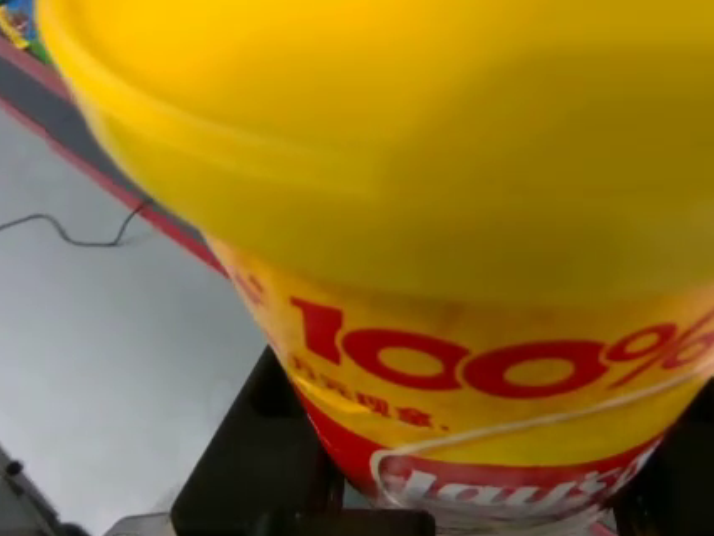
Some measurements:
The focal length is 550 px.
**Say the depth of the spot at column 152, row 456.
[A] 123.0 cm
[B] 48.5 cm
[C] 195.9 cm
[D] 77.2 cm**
A

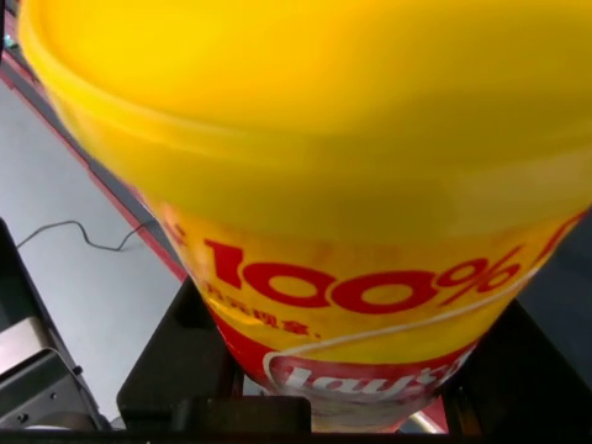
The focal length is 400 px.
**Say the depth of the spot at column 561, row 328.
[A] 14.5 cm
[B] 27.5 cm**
B

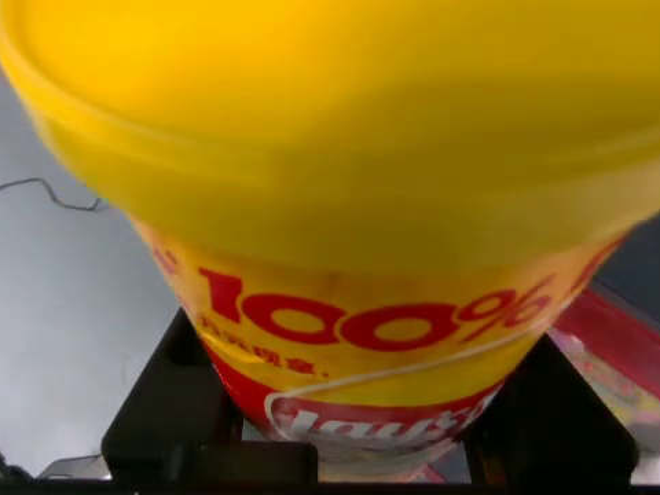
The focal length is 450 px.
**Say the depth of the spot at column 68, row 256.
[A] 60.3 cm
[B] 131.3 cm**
B

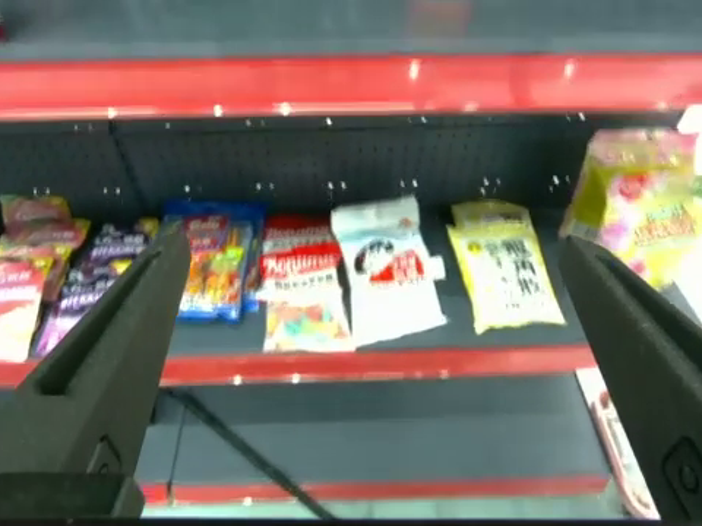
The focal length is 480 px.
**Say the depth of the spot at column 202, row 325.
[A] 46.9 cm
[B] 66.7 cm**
B

